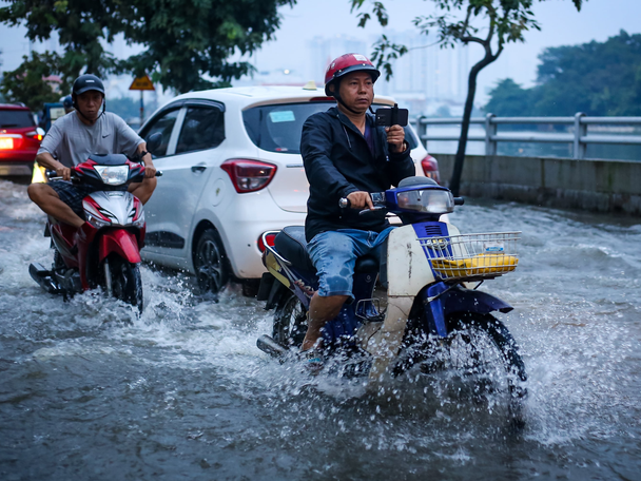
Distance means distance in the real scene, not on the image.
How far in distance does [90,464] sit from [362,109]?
2045 mm

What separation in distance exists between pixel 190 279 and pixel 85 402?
3158 mm

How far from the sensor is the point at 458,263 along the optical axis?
3439mm

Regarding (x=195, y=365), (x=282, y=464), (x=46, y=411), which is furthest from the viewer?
(x=195, y=365)

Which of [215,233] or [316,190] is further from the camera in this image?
[215,233]

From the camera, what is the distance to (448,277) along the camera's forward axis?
352 centimetres

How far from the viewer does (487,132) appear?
607 inches

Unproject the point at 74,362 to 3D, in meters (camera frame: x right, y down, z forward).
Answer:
(-1.38, 0.69, 4.77)

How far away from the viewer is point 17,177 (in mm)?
20207

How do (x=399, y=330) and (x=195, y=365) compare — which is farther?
(x=195, y=365)

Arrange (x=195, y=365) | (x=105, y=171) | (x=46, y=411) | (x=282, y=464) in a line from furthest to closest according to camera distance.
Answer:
(x=105, y=171), (x=195, y=365), (x=46, y=411), (x=282, y=464)

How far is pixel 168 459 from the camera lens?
134 inches

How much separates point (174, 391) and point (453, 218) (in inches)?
316

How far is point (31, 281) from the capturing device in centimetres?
737

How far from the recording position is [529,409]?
147 inches

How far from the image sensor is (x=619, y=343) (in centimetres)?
522

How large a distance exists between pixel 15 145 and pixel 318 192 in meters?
15.9

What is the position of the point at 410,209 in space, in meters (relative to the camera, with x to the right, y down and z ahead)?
(0.39, -0.14, 3.66)

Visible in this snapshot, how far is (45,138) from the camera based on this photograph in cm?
609

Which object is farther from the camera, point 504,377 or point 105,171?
point 105,171

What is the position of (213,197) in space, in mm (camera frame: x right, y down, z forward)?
(-803, -321, 6345)

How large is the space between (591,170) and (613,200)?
68 centimetres

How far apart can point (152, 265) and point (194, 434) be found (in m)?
4.67
